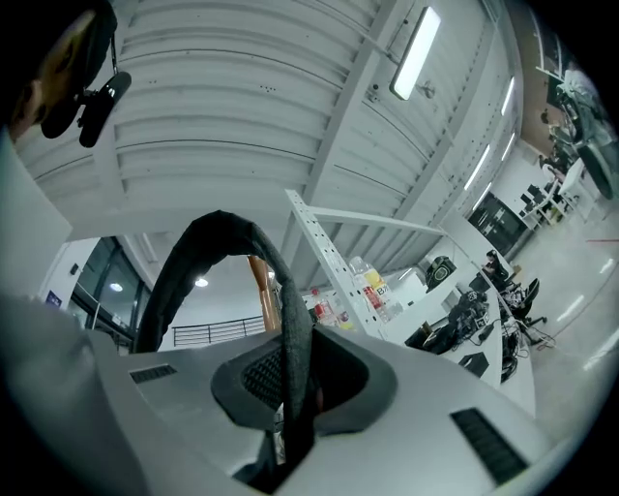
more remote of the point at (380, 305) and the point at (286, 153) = point at (286, 153)
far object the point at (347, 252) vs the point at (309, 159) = point at (309, 159)
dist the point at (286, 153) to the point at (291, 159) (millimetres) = 74
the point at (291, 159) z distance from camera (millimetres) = 1226
